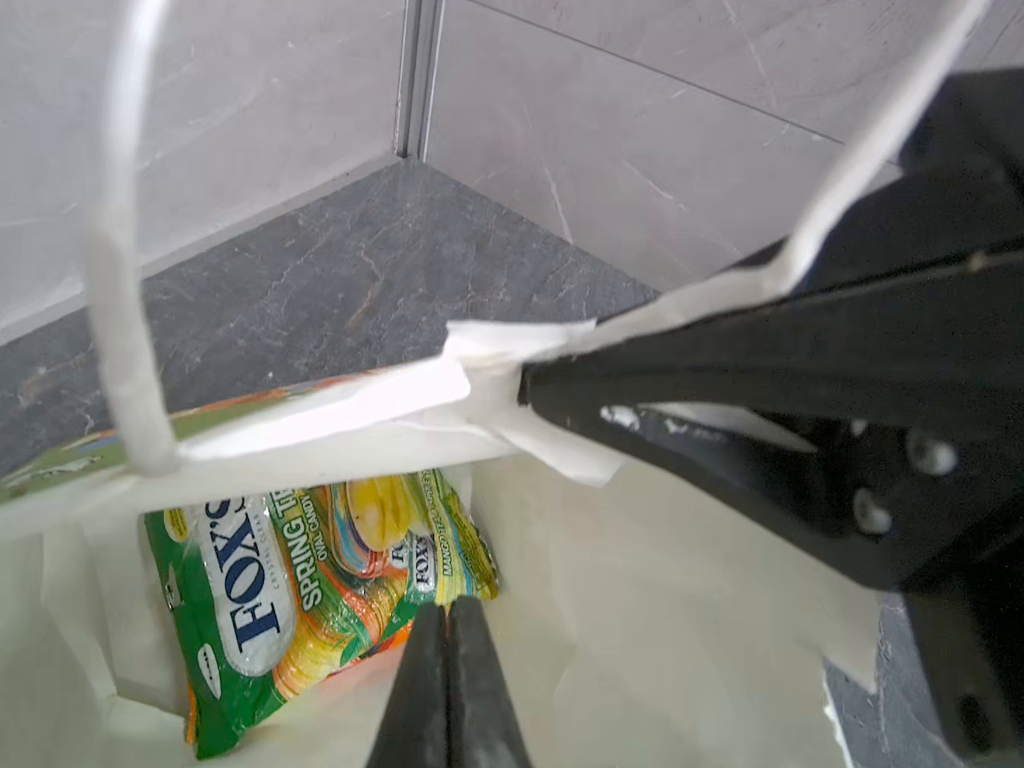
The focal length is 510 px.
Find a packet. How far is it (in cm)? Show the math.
Location: (300, 576)
Opposite edges: (177, 635), (496, 573)
Span in pixels = √((496 - 177)² + (635 - 573)²) = 325 px
Physical span ≈ 16.7 cm
Distance from the camera = focal length × physical span / span in pixels = 510 × 16.7 / 325 = 26.2 cm
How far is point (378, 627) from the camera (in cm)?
25.6
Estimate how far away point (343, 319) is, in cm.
47.0
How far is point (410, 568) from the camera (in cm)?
26.8
